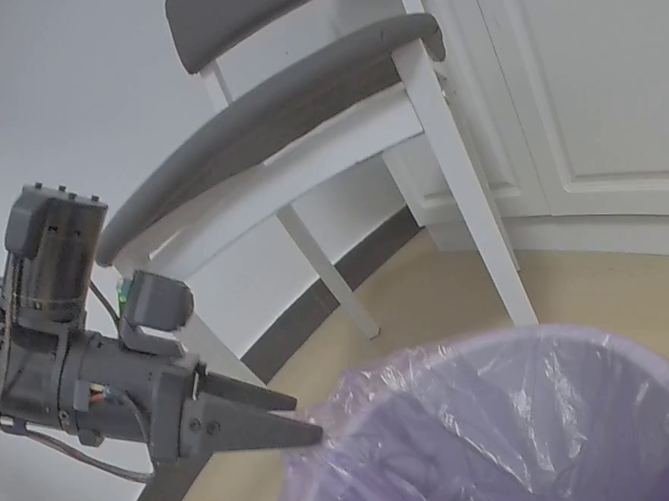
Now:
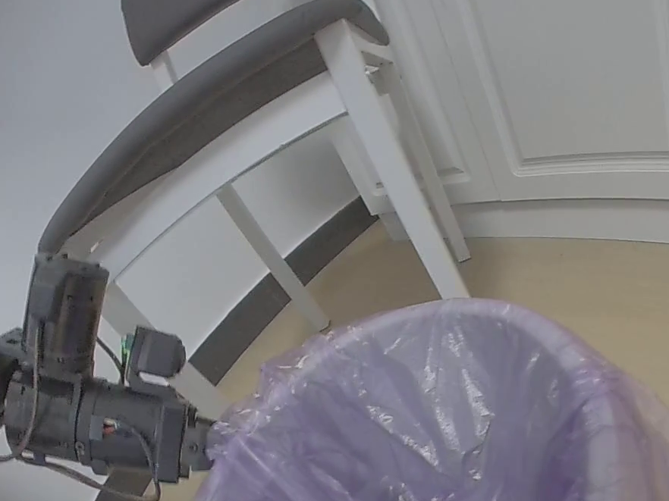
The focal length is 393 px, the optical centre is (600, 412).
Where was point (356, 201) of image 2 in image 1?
[402, 211]
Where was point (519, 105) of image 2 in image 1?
[573, 123]
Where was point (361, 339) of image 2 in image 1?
[451, 360]
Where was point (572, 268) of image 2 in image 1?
[623, 283]
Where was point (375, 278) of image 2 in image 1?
[424, 288]
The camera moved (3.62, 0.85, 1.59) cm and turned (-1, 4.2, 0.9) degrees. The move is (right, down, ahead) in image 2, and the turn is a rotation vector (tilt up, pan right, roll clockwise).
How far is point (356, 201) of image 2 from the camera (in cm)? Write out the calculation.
Same point in image 1: (402, 211)
Lens distortion: too large to triangulate
Estimated depth ≈ 92.4 cm
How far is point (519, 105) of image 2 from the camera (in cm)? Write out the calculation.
Same point in image 1: (573, 123)
Lens distortion: too large to triangulate
Estimated depth ≈ 49.8 cm
